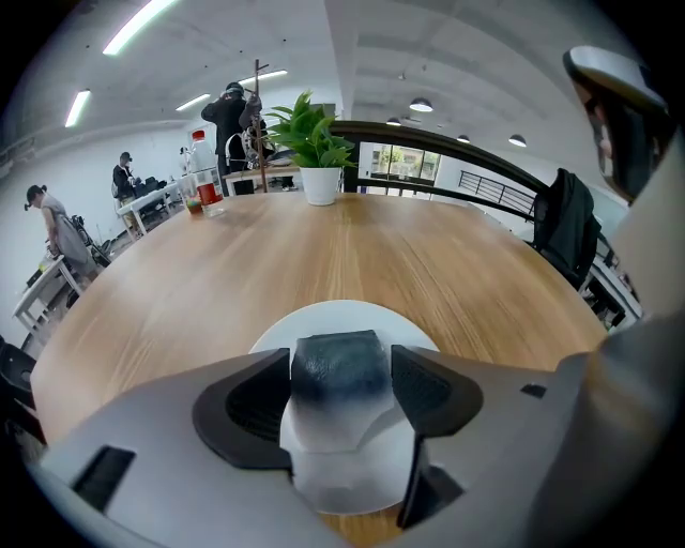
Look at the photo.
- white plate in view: Yes.
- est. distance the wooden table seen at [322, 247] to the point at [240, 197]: 19 inches.
